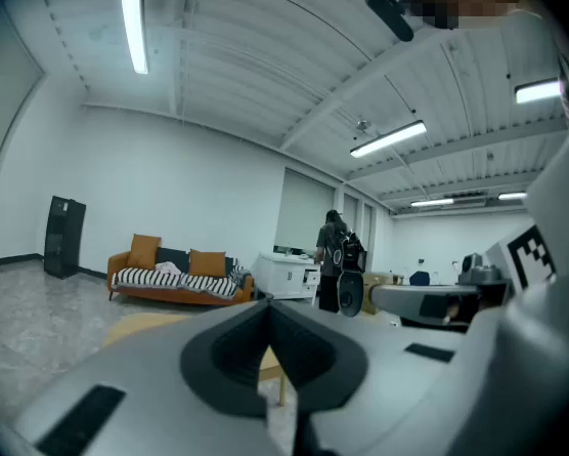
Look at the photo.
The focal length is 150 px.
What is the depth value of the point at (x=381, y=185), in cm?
390.3 cm
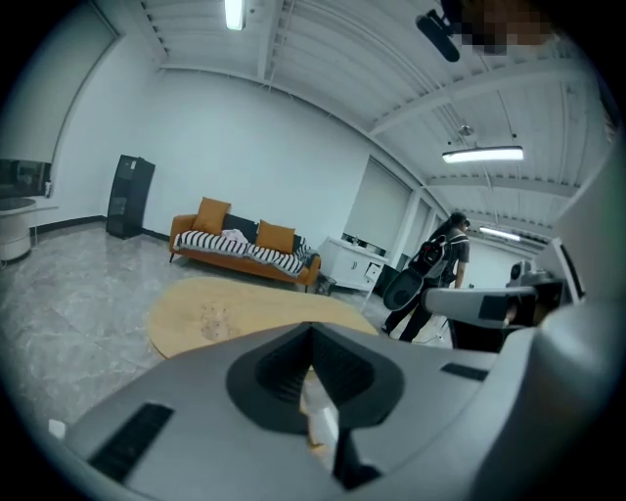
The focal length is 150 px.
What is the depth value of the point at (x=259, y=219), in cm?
201.0 cm
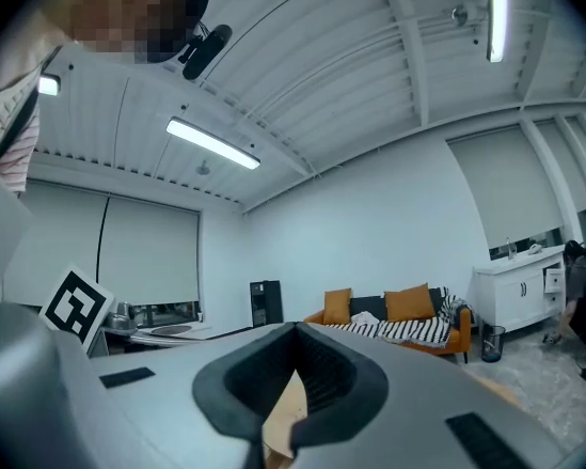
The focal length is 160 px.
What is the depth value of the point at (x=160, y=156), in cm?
184.4 cm
